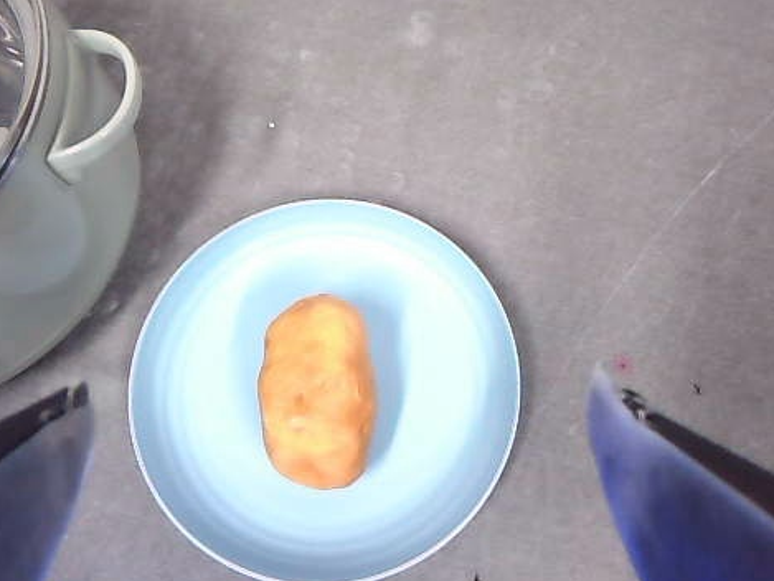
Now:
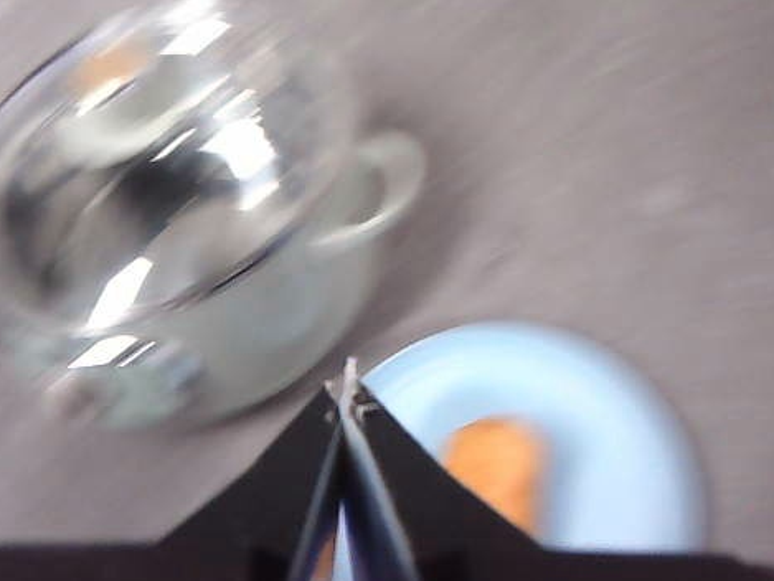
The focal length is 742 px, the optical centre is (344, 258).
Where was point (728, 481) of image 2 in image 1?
[531, 295]
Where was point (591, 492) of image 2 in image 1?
[413, 344]
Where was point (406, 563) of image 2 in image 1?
on the gripper
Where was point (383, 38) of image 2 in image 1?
out of view
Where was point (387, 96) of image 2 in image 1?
out of view
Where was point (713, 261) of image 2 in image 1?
[479, 85]
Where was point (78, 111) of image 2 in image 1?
out of view
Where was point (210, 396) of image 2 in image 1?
out of view
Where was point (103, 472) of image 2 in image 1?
out of view
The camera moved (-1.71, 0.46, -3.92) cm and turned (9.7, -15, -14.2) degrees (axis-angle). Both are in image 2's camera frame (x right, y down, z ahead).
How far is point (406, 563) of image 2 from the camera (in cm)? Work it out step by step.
Match in image 1: it moves with the camera, so can't triangulate
Depth ≈ 7.8 cm
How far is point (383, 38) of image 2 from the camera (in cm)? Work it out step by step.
Match in image 1: out of view, so can't triangulate
Depth ≈ 65.9 cm
